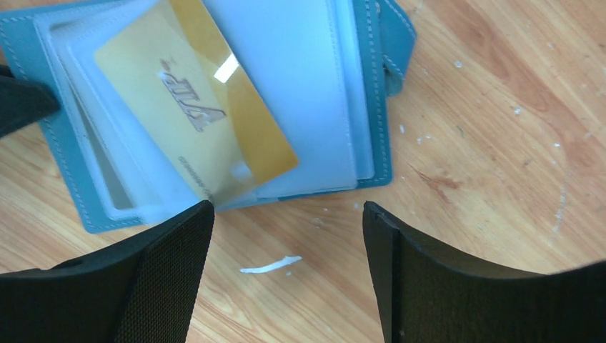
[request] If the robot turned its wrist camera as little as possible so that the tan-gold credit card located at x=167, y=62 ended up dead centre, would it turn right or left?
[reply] left
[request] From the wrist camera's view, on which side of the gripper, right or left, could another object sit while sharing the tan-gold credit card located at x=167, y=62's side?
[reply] left
